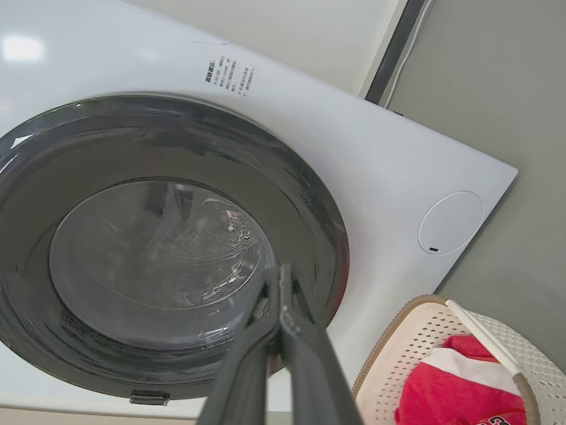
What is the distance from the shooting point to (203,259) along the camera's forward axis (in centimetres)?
45.7

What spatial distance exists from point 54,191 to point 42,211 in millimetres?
32

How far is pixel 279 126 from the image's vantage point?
0.35 meters

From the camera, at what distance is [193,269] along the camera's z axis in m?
0.46

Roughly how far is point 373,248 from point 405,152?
0.447 ft

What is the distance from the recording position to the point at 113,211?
38.2cm

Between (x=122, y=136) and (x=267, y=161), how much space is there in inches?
5.61

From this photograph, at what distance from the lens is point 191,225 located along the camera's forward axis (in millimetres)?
429

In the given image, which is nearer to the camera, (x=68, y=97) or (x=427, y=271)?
(x=68, y=97)

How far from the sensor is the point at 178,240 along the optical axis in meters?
0.44

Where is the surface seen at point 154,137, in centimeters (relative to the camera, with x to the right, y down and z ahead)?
(-12.4, -7.2, 31.0)

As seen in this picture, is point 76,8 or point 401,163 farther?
point 401,163

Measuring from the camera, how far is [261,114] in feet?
1.14

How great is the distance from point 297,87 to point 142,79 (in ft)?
0.51

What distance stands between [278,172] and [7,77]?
0.28 m

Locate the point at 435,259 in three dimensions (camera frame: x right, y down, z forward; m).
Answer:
(0.223, 0.070, 0.474)

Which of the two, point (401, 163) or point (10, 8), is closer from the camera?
point (10, 8)

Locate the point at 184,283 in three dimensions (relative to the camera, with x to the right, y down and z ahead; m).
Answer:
(-0.144, 0.104, 0.464)

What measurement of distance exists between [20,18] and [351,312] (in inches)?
20.47

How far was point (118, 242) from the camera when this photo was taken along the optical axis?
1.360 ft

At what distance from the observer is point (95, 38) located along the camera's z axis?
29.7cm
